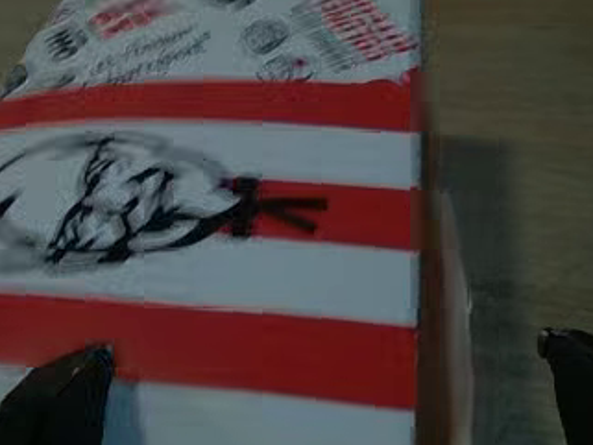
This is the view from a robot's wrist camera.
farther from camera (point column 276, row 314 vs point column 87, row 133)	Point column 87, row 133.
Euclidean distance point column 348, row 431 to point column 87, row 133	0.091 m.
range to point column 152, row 194	0.151 m.
point column 348, row 431 depth value	0.111 m.
